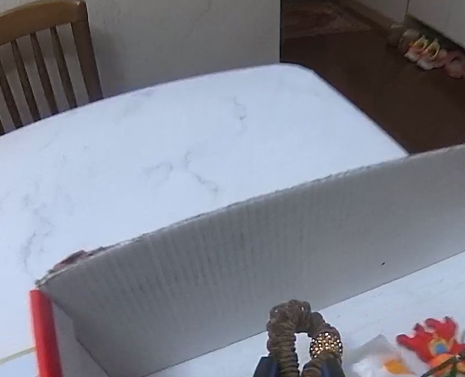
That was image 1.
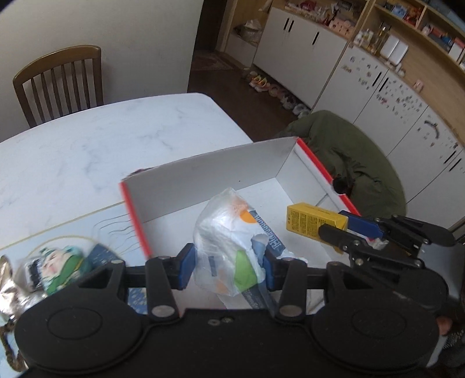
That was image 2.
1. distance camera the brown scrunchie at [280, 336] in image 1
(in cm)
Around 14.4 cm.
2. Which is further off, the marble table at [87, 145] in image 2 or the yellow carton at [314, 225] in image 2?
The marble table.
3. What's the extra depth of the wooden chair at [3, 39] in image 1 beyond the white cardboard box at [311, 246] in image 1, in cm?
Around 63.0 cm.
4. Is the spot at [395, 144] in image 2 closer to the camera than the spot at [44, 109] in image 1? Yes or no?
No.
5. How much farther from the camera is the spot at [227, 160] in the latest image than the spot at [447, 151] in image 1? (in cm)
10.2 cm.
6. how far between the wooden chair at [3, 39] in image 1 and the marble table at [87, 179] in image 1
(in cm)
Around 72.2 cm.
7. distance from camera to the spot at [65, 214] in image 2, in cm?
Around 27.6 cm.
